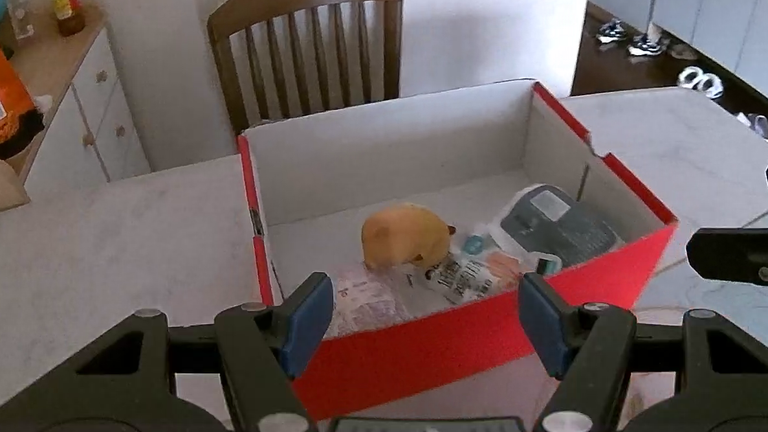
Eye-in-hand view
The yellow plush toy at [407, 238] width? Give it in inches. 1.8 in
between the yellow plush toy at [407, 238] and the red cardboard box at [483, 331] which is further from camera the yellow plush toy
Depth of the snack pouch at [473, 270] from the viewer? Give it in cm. 37.3 cm
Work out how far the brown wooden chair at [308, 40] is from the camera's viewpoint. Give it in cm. 107.1 cm
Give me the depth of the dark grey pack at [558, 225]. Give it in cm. 37.6 cm
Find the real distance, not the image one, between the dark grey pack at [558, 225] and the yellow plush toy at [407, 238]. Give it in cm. 12.5 cm
